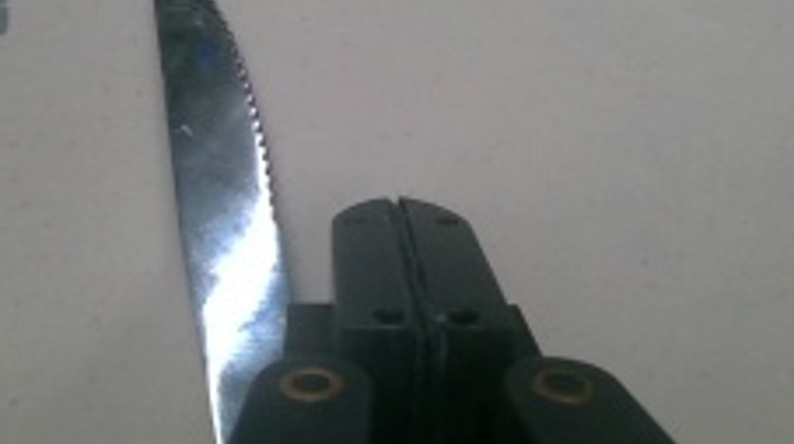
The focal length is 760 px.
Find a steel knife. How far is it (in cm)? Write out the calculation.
Pixel: (218, 176)
Opposite edges: (175, 199), (272, 184)
Size in pixels = √((272 - 175)² + (199 - 184)²) = 98 px
True size ≈ 1.6 cm
Distance = focal length × true size / size in pixels = 760 × 1.6 / 98 = 12.4 cm
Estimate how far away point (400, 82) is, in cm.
13.1
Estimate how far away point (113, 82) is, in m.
0.127
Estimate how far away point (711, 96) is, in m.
0.134
